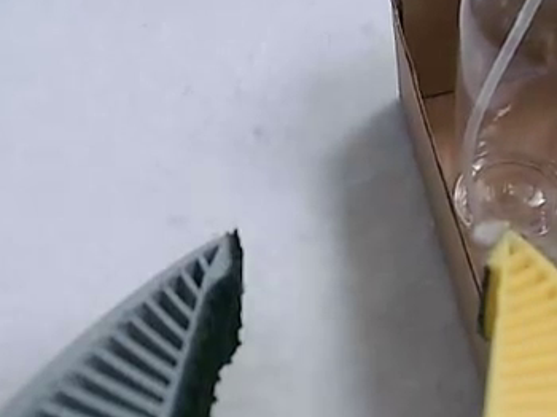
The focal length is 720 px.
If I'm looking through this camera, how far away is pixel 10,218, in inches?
10.3 inches.
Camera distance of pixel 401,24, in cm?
23.6 centimeters.
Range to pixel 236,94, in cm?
28.0 centimeters.
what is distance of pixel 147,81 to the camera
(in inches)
11.5 inches.
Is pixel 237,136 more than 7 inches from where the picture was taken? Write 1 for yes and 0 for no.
1
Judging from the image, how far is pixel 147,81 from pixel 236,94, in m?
0.040 meters.
